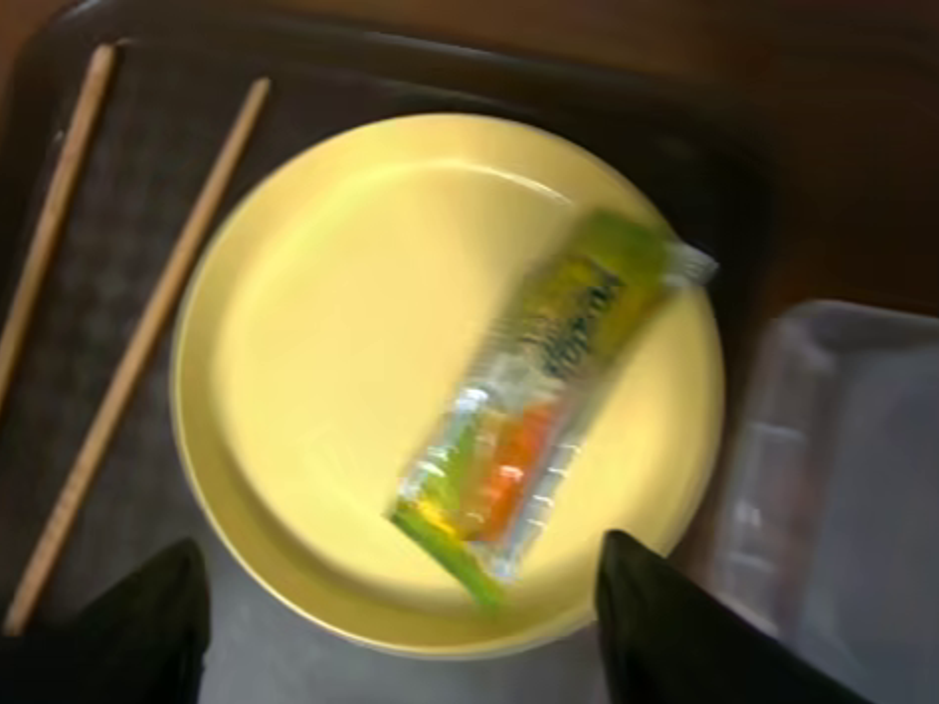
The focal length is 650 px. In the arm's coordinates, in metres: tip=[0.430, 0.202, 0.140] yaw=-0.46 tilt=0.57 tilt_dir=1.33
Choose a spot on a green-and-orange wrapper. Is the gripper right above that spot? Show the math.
Green-and-orange wrapper: at (540, 410)
Where the gripper would land: (442, 501)
Offset right in the image ≈ 0.034 m
Offset up in the image ≈ 0.031 m
Image right, in the arm's axes = (cos(yaw), sin(yaw)) = (cos(-0.46), sin(-0.46)) = (0.896, -0.444)
Image up, in the arm's axes = (-sin(yaw), cos(yaw)) = (0.444, 0.896)
Move = offset right * image right + offset up * image up = 0.034 * (0.896, -0.444) + 0.031 * (0.444, 0.896) = (0.044, 0.013) m
Target = tip + move = (0.430, 0.202) + (0.044, 0.013) = (0.474, 0.215) m
Distance to move = sqrt(0.044^2 + 0.013^2) = 0.046 m
Lined up (within 0.02 m)? 0.046 >= 0.02, so no
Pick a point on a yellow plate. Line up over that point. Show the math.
Yellow plate: at (339, 321)
Where the gripper would land: (442, 501)
Offset right in the image ≈ -0.039 m
Offset up in the image ≈ 0.065 m
Image right, in the arm's axes = (cos(yaw), sin(yaw)) = (cos(-0.46), sin(-0.46)) = (0.896, -0.444)
Image up, in the arm's axes = (-sin(yaw), cos(yaw)) = (0.444, 0.896)
Move = offset right * image right + offset up * image up = -0.039 * (0.896, -0.444) + 0.065 * (0.444, 0.896) = (-0.006, 0.076) m
Target = tip + move = (0.430, 0.202) + (-0.006, 0.076) = (0.424, 0.278) m
Distance to move = sqrt((-0.006)^2 + 0.076^2) = 0.076 m
Lined up before the move (within 0.02 m)? 0.076 >= 0.02, so no
